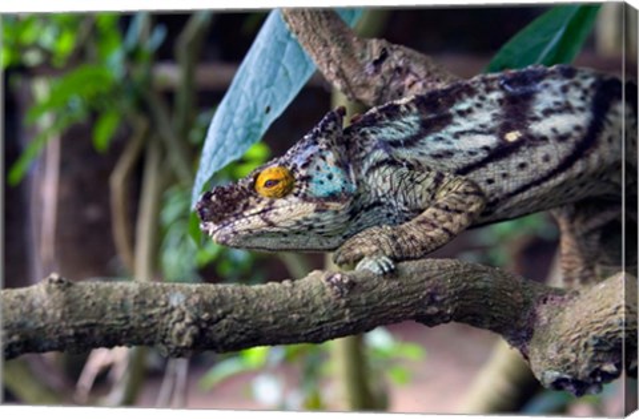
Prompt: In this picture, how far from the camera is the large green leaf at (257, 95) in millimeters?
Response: Roughly 711 mm

